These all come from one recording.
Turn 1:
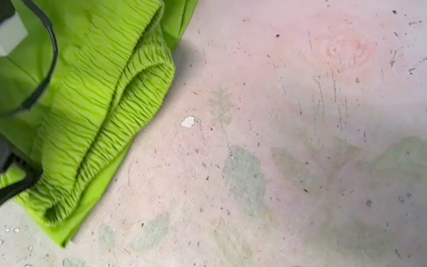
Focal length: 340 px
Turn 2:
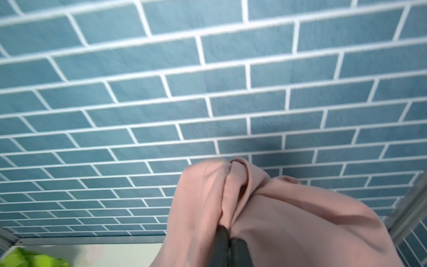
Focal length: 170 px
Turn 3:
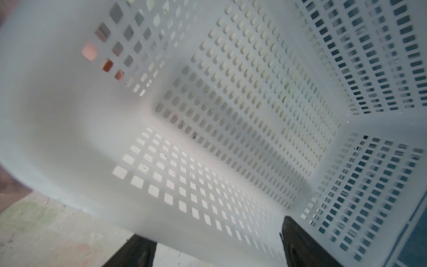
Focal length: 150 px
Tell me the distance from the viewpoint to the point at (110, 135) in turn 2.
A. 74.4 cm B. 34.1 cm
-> B. 34.1 cm
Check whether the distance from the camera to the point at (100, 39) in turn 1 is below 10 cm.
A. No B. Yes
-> A. No
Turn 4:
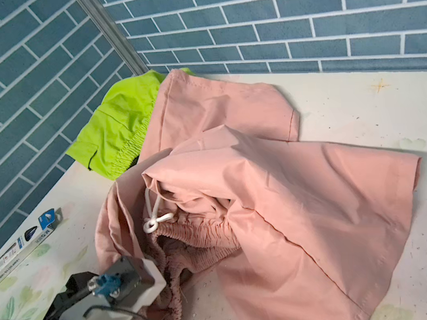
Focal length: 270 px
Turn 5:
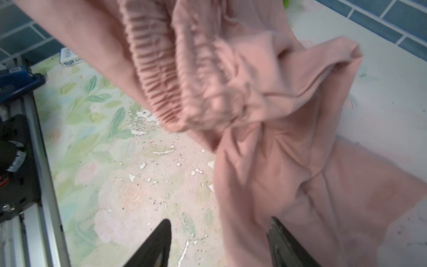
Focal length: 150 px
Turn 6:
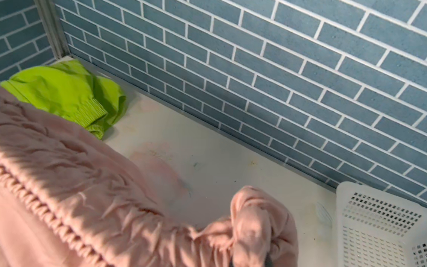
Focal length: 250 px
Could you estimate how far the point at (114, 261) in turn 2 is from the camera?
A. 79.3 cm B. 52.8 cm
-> B. 52.8 cm
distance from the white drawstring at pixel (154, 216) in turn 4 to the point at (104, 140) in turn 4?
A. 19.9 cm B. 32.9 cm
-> B. 32.9 cm
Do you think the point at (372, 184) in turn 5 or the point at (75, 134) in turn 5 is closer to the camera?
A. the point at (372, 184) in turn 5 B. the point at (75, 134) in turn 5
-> A. the point at (372, 184) in turn 5
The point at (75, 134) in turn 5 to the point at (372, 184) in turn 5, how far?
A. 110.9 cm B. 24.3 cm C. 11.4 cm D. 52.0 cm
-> D. 52.0 cm
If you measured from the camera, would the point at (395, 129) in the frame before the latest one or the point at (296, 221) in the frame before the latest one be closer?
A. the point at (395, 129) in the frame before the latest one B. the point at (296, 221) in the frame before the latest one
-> B. the point at (296, 221) in the frame before the latest one
